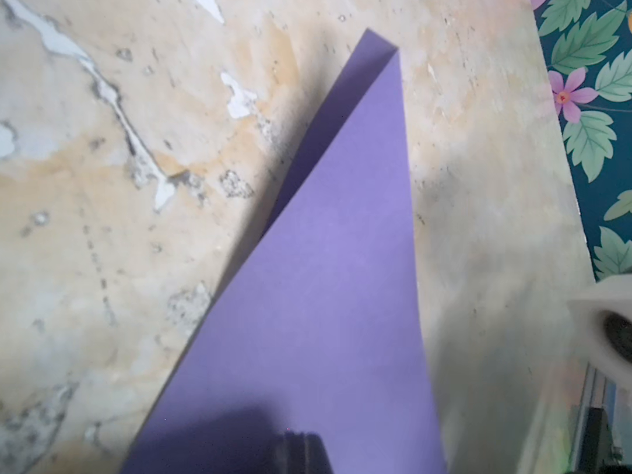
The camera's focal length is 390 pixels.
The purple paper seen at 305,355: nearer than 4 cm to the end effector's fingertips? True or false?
true
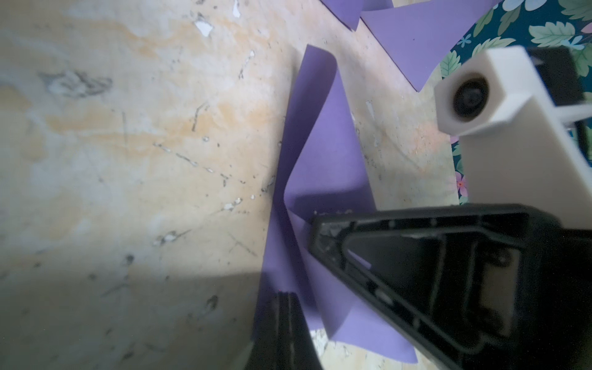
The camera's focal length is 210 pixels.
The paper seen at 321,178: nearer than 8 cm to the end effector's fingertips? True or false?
true
